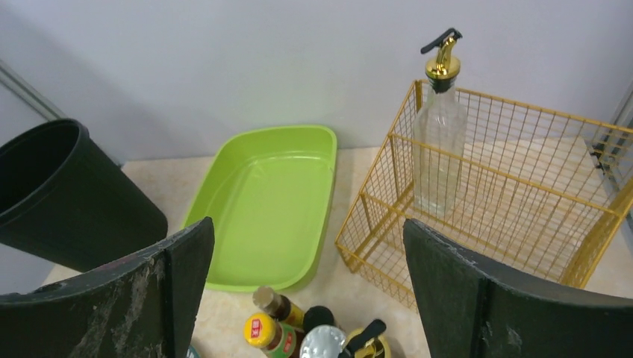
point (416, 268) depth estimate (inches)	5
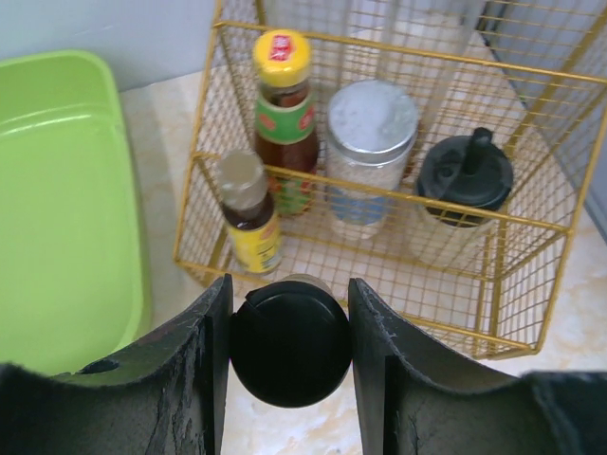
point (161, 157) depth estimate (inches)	19
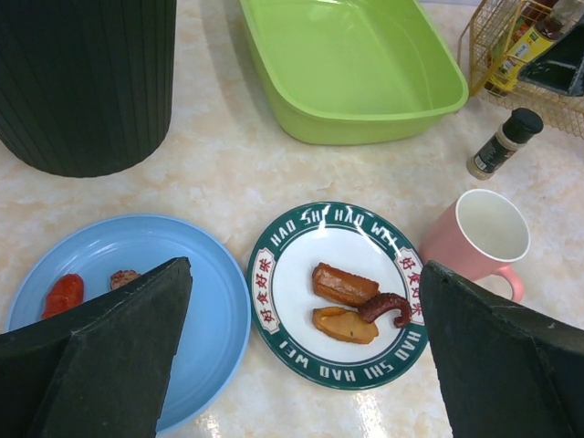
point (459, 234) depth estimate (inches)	15
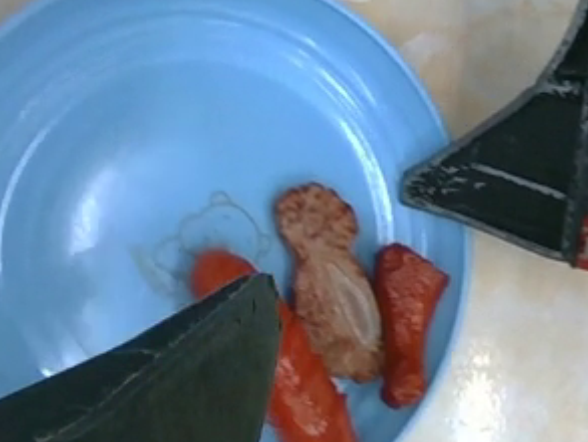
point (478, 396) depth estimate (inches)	14
